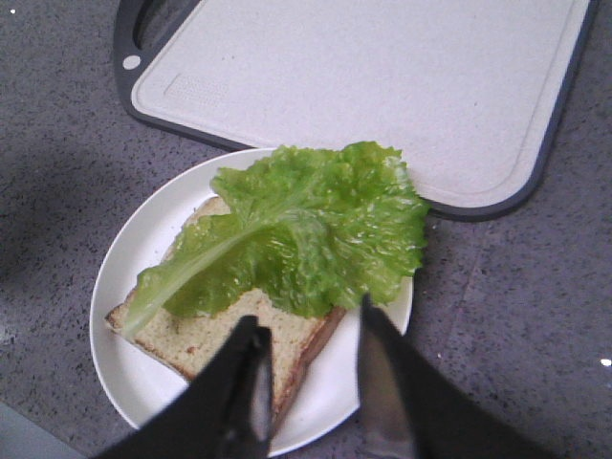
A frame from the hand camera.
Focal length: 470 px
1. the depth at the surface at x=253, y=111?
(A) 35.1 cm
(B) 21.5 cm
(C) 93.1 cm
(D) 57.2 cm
A
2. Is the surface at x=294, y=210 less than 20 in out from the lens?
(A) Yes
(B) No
A
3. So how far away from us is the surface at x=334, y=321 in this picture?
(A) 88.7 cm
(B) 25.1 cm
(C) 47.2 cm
B
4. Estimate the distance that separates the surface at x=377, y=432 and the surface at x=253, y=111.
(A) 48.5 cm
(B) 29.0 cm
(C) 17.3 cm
B
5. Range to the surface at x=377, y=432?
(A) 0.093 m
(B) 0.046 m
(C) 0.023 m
A
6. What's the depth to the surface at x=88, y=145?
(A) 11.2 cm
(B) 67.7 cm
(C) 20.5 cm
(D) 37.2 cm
D
